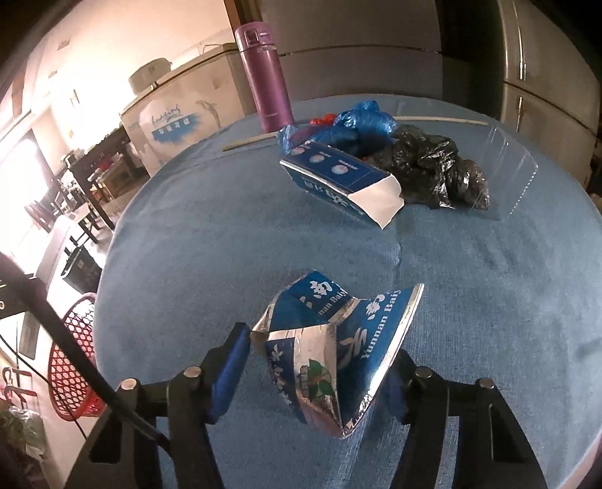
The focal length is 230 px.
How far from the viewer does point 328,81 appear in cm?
59.3

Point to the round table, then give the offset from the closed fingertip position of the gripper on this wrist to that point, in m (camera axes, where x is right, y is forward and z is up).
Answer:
(489, 301), offset (0.125, -0.010, 0.012)

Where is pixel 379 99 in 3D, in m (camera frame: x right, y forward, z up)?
(0.191, 0.461, 0.426)

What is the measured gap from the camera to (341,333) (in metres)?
0.11

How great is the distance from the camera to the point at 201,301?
162 mm

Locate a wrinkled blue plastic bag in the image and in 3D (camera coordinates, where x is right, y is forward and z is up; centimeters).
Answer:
(361, 124), at (5.9, 20.2, 14.6)

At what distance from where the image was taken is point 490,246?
0.14 metres

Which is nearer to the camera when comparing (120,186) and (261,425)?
(261,425)

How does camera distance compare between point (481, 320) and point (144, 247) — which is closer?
point (481, 320)

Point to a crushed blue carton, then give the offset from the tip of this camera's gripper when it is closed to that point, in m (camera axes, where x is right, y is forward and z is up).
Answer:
(331,357), offset (0.010, -0.039, -0.002)

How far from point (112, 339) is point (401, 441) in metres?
0.24

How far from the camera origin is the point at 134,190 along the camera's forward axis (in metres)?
2.11

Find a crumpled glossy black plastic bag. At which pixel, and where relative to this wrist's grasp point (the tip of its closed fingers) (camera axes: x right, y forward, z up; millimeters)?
[440,173], offset (110, 26, 112)

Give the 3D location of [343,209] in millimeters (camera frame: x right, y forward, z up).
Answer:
(34, 194, 48)

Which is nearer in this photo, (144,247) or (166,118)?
(144,247)

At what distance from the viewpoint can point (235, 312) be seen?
151mm

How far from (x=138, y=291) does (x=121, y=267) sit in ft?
0.23

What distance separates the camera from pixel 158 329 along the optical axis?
152 millimetres

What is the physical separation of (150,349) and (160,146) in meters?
1.50

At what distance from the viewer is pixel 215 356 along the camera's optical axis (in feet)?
0.28

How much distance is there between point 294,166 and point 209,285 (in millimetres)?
114
